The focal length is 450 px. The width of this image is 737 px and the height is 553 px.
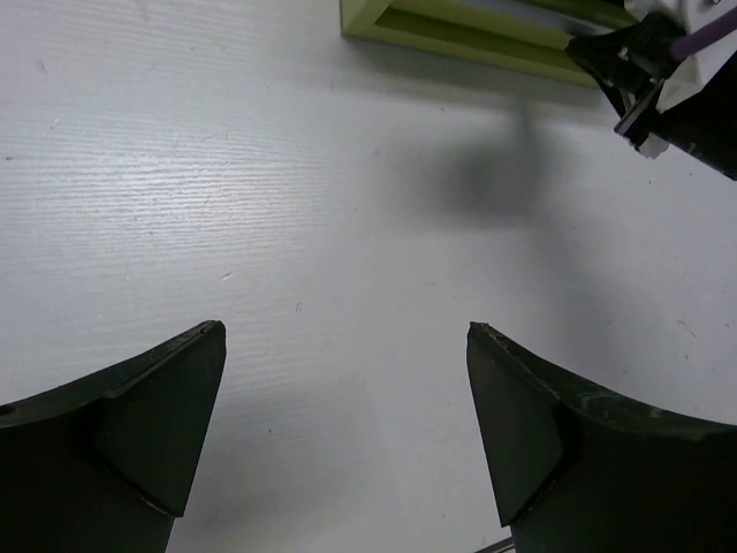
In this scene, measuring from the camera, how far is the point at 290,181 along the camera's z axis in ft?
0.956

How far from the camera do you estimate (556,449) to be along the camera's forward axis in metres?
0.080

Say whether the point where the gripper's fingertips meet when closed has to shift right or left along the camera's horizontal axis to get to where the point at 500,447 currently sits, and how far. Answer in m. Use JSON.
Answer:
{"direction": "right", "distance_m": 0.041}

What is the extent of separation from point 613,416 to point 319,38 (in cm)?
30.4

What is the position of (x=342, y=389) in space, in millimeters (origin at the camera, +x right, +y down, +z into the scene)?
(-12, 73, 302)

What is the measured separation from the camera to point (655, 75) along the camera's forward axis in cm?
20.5

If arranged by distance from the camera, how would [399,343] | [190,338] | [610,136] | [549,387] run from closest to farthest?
1. [549,387]
2. [190,338]
3. [399,343]
4. [610,136]

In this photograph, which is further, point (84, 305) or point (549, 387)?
point (84, 305)

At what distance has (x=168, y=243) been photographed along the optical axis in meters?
0.259

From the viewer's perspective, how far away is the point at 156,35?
0.259 metres

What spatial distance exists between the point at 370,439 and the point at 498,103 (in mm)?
282

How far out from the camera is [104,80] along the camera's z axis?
24.7 centimetres

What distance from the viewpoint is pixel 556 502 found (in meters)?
0.080

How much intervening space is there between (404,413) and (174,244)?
0.626 ft

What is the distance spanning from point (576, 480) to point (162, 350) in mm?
95

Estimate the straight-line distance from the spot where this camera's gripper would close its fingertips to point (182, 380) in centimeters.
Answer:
5.3

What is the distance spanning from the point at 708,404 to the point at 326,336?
1.486ft

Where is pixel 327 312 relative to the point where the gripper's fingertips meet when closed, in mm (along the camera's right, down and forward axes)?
(-16, 4, 150)

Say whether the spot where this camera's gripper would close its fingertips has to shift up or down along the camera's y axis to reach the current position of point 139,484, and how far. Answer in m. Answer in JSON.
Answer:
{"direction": "down", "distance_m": 0.026}

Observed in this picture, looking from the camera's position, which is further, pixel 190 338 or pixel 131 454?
pixel 190 338

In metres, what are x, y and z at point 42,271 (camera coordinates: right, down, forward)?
(-0.165, -0.005, 0.232)

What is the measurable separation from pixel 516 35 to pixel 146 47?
10.44 inches

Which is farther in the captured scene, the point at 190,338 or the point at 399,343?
the point at 399,343

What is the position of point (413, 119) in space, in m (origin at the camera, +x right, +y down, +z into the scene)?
(0.040, -0.119, 0.333)

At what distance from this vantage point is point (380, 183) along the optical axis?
0.320m

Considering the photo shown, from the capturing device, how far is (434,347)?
0.335m

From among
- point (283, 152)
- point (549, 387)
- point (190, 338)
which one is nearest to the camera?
point (549, 387)
